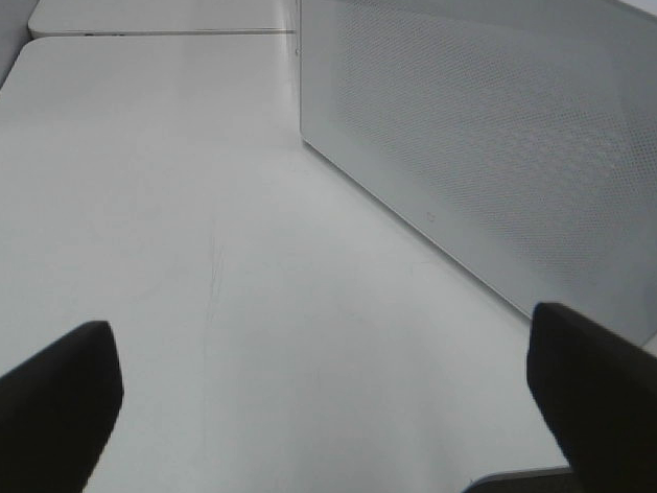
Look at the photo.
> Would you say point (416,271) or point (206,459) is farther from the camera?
point (416,271)
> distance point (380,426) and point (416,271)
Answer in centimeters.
14.3 cm
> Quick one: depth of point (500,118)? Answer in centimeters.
34.4 cm
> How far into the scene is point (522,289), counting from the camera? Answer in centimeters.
42.0 cm
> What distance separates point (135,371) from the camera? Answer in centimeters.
39.8 cm
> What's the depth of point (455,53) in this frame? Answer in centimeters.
34.6 cm
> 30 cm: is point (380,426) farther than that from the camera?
yep
